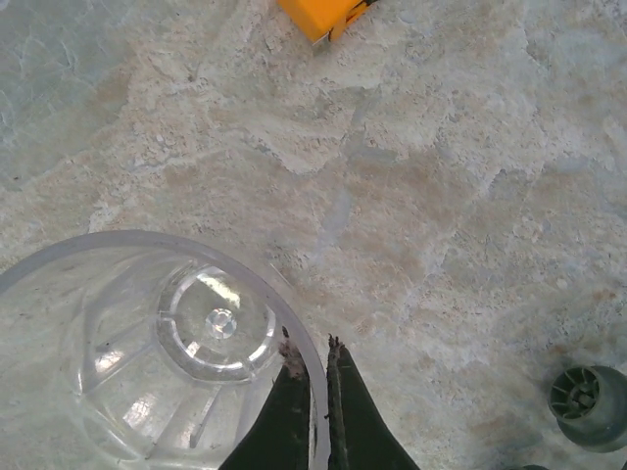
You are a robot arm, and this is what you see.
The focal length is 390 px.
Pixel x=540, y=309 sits 0.181 meters from the camera.
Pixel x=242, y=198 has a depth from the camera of 0.171 meters.
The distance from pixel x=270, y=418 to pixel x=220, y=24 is 0.168 meters.
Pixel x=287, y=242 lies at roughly 0.173 meters from the camera.
